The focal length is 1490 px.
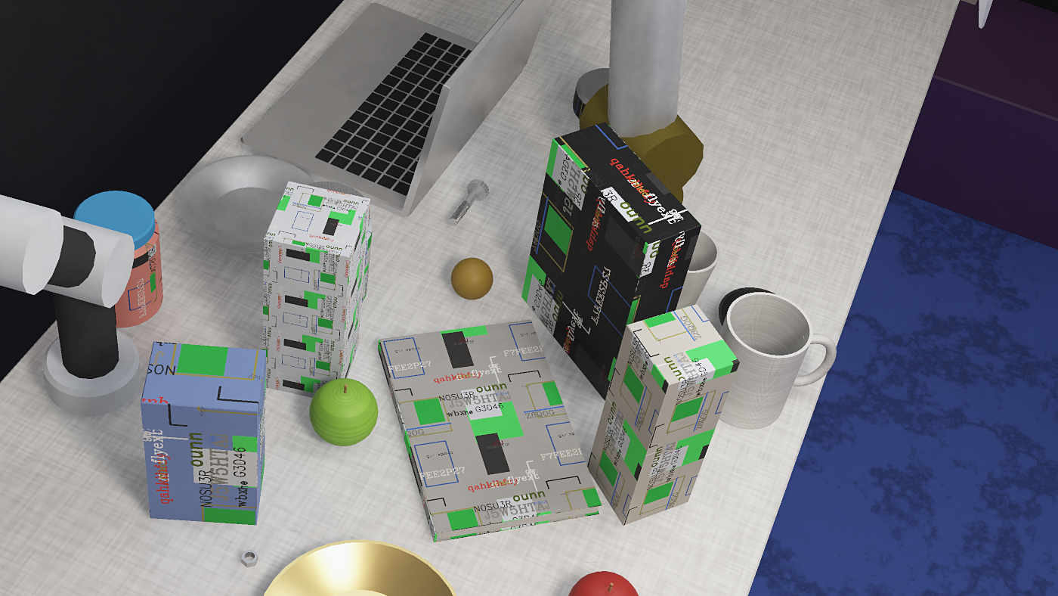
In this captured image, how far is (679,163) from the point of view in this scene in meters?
1.544

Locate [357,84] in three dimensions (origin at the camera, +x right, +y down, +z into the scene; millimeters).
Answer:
(-196, -244, 1702)

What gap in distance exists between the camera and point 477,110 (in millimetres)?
1631

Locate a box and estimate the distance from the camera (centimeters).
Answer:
[204,432], 120.1 centimeters

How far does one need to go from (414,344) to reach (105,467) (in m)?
0.311

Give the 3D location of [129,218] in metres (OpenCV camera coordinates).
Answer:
(-0.367, -0.072, 1.366)

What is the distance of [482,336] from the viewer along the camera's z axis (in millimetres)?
1464

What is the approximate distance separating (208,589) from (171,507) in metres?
0.080

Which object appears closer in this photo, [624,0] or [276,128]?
[624,0]

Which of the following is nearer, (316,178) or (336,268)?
(336,268)

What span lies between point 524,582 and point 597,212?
0.334 meters

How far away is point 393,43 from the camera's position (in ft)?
5.778

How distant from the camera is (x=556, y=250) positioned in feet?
4.699

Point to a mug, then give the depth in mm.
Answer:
(763, 372), 1386 mm

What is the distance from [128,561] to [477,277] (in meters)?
0.440

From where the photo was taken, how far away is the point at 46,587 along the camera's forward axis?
1.231 metres

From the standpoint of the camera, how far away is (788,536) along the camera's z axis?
252.9 cm

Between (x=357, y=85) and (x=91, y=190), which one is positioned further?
(x=91, y=190)

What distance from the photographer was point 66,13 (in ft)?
5.656
